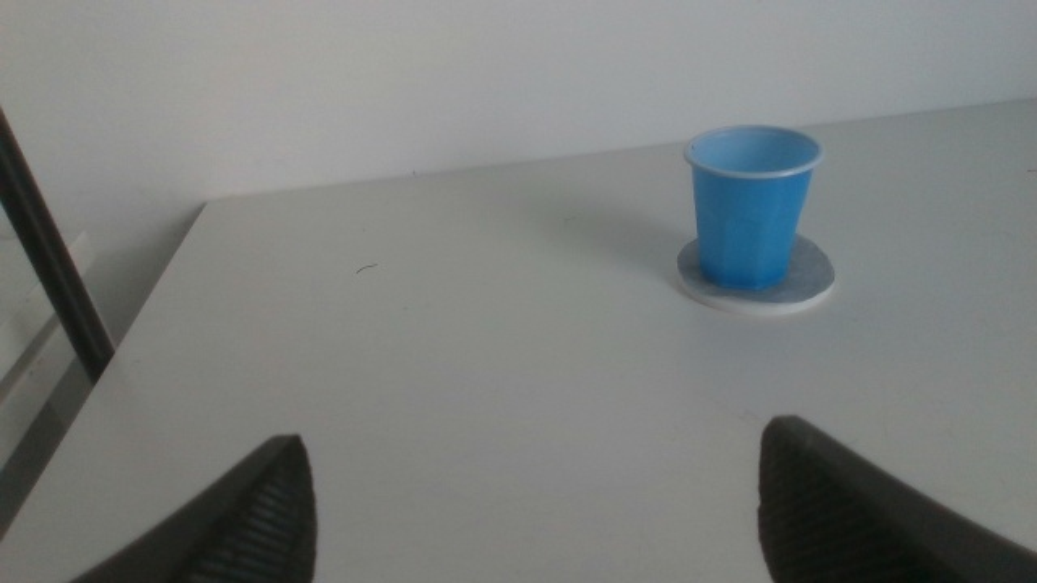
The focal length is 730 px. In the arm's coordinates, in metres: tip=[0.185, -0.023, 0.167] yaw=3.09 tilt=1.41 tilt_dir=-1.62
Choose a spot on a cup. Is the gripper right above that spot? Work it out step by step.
Cup: pixel (749, 208)
Going straight down, the gripper lands: below the picture
Error right in the picture: about 0.121 m
Error up in the picture: about 0.281 m
Picture right, in the arm's axes = (cos(yaw), sin(yaw)) = (cos(3.09), sin(3.09)) = (-0.999, 0.052)
Picture up, in the arm's axes = (-sin(yaw), cos(yaw)) = (-0.052, -0.999)
Move = error right * picture right + error up * picture up = 0.121 * (-0.999, 0.052) + 0.281 * (-0.052, -0.999) = (-0.135, -0.274) m
Target = tip + move = (0.185, -0.023) + (-0.135, -0.274) = (0.050, -0.297) m
Length of the move = sqrt((-0.135)^2 + (-0.274)^2) = 0.305 m
Lined up (within 0.02 m)? 0.305 >= 0.02, so no
